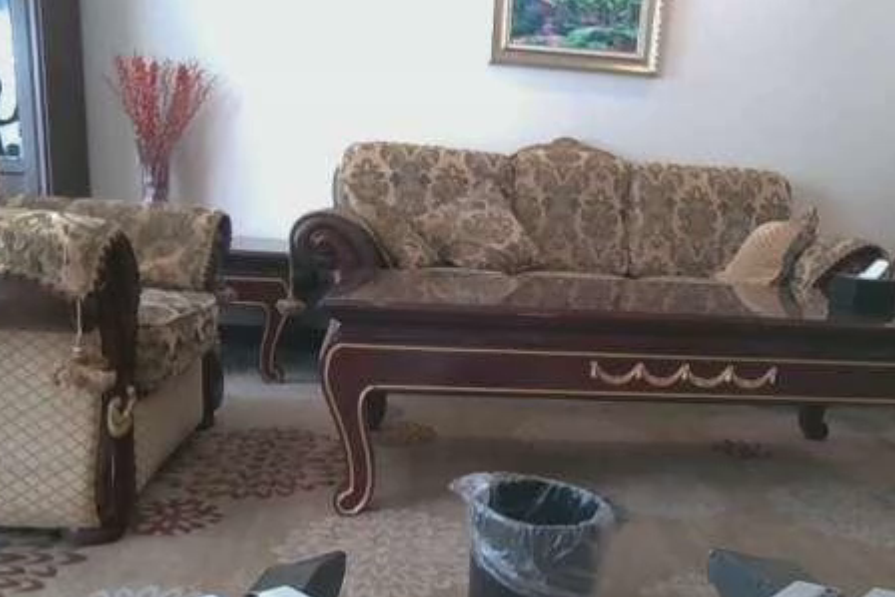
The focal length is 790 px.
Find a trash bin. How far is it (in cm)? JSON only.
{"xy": [536, 530], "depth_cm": 118.6}
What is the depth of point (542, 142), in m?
3.723
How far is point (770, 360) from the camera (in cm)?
187.2
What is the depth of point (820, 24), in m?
3.726
